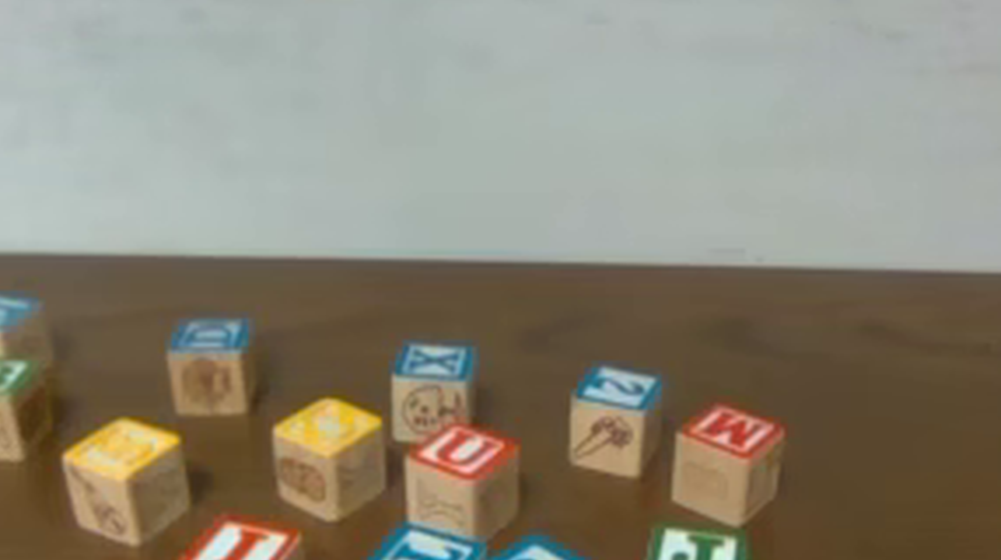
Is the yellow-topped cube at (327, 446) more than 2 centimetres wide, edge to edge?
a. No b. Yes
b.
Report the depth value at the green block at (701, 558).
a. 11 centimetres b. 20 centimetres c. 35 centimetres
c.
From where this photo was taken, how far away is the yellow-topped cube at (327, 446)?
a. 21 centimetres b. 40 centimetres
b.
